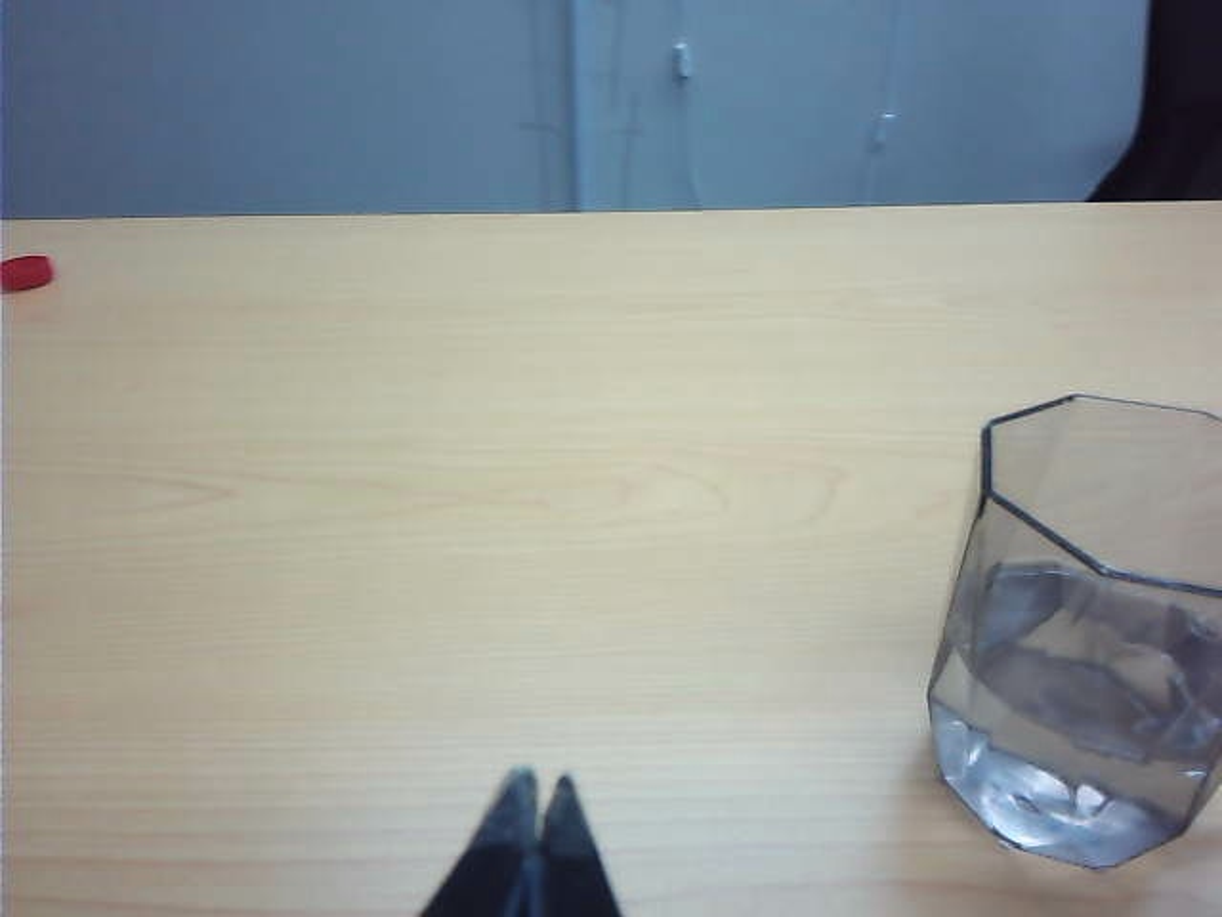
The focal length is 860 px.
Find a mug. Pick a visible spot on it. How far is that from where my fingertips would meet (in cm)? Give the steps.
Where the fingertips would meet: pixel (542, 808), depth ≈ 9.5 cm
Mug: pixel (1085, 633), depth ≈ 18.5 cm
Forward = object depth - fingertip depth = 18.5 - 9.5 = 9.0 cm
Right of the fingertips ≈ 10.7 cm
Down from the fingertips ≈ -0.1 cm
Distance = √(forward² + right² + down²) = √(9.0² + 10.7² + (-0.1)²) = 14.0 cm
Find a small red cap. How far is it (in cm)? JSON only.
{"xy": [25, 272], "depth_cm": 55.9}
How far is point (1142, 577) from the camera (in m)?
0.172
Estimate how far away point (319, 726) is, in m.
0.270
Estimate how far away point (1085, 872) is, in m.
0.228
